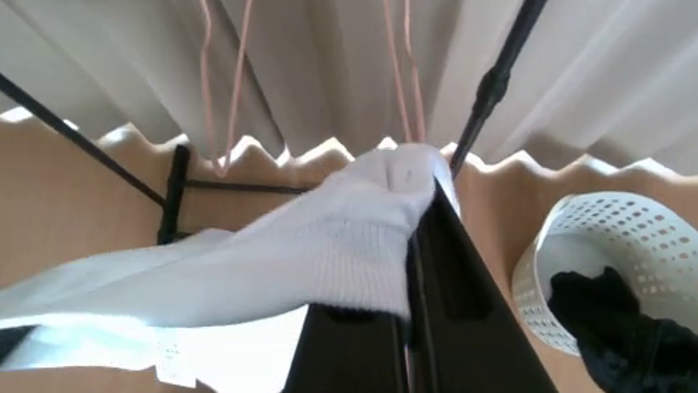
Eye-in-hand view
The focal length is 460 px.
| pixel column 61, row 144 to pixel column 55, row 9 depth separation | 2.2 ft |
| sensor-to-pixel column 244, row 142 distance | 4.8 ft |
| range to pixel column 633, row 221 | 3.7 ft |
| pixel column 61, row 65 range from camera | 3.6 ft |
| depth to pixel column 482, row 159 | 4.5 ft |
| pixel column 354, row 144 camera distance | 4.3 ft |
